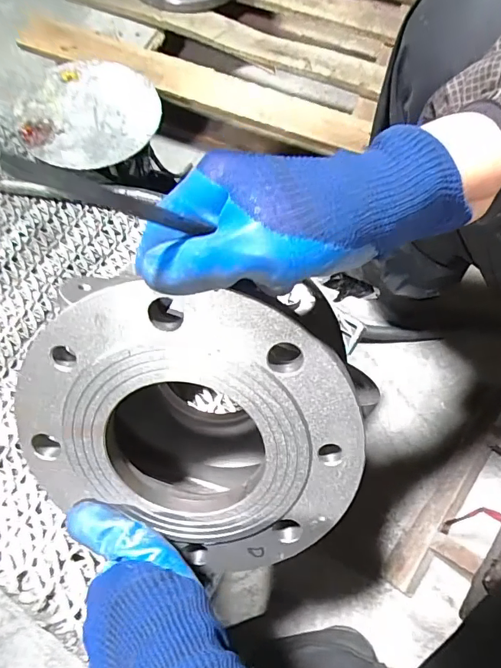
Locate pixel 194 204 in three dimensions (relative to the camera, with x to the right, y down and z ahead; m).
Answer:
(-0.026, -0.060, 0.201)

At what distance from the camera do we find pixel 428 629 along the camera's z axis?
1.803 feet

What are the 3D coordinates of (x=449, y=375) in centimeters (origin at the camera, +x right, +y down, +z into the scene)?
(30.7, 6.4, 67.4)

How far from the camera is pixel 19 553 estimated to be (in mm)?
382

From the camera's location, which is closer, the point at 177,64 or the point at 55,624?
the point at 55,624

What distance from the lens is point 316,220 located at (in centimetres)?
18.2

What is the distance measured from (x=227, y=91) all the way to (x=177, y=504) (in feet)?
2.041

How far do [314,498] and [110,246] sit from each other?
0.365 meters

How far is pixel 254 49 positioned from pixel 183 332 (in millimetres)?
714

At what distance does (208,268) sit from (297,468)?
0.456ft

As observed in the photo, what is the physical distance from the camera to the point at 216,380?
24.5 cm

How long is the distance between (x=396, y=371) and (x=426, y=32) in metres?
0.469

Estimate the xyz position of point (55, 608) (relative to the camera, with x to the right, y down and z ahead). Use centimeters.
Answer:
(-16.4, 23.0, 36.6)

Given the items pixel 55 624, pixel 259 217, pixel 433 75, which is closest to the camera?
pixel 259 217

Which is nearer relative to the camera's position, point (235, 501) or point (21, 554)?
point (235, 501)

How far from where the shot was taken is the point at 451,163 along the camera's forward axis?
0.626 ft

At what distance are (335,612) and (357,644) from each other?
0.052 m

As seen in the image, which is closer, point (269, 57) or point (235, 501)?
point (235, 501)

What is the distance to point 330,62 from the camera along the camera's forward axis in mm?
719

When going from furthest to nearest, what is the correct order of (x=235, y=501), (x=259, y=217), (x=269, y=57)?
(x=269, y=57), (x=235, y=501), (x=259, y=217)

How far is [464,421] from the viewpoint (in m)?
0.643

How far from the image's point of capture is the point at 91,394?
0.257 meters

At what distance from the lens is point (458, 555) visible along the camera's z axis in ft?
1.720
